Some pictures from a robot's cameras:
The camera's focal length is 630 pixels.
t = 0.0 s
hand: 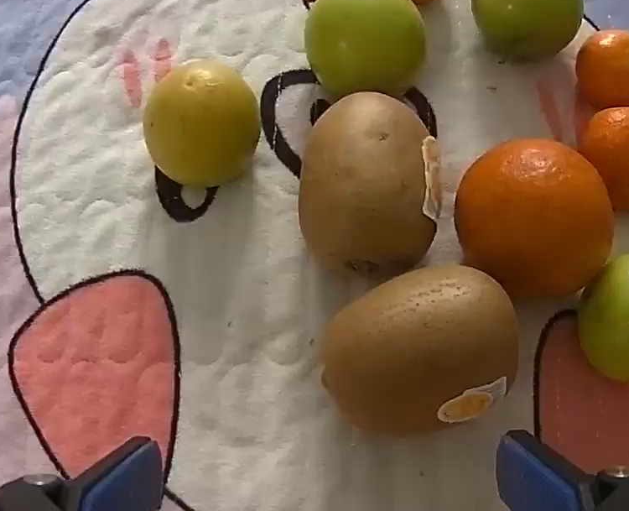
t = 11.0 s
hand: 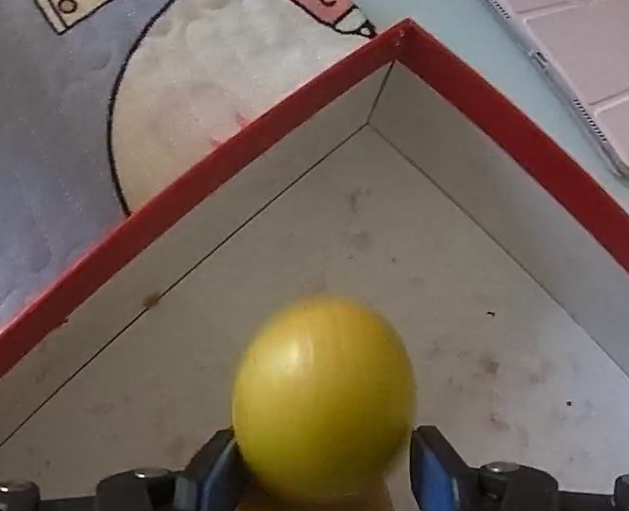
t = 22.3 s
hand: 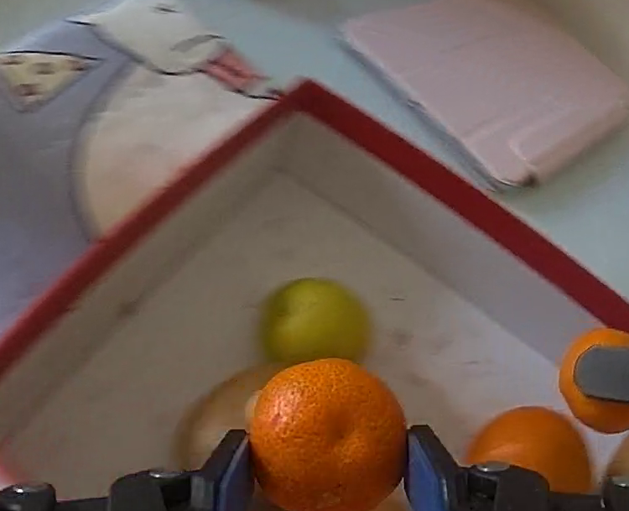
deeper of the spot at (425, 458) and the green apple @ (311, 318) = green apple @ (311, 318)
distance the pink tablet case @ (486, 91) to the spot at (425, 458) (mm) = 385
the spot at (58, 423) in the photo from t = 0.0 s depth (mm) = 216
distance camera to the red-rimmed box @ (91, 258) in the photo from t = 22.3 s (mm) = 212
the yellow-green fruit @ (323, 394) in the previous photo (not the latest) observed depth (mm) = 120
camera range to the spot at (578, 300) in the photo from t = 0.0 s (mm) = 225
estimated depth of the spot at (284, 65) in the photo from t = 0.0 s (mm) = 258
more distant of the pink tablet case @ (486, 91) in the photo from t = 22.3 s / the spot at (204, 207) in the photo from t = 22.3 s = pink tablet case @ (486, 91) in the photo from t = 22.3 s
